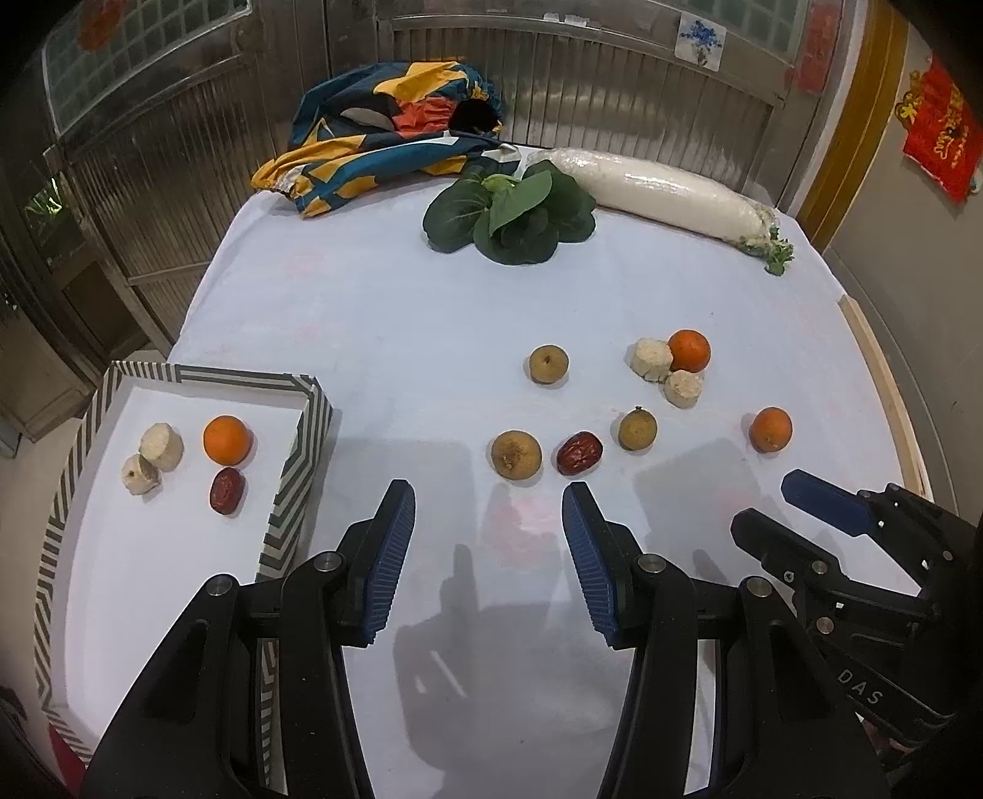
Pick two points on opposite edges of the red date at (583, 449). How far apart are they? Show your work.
Real size ≈ 2.8 cm
Opposite edges: (556, 466), (599, 440)
Size in the image = sqrt((599 - 556)^2 + (466 - 440)^2) = 50 px
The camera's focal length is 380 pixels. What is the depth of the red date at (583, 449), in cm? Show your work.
Distance = focal length * real size / size in the image = 380 * 2.8 / 50 = 21.3 cm
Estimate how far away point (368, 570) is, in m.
0.077
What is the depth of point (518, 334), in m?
0.269
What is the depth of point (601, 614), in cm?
7.3
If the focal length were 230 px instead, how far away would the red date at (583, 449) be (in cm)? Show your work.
Distance = focal length * real size / size in the image = 230 * 2.8 / 50 = 12.9 cm
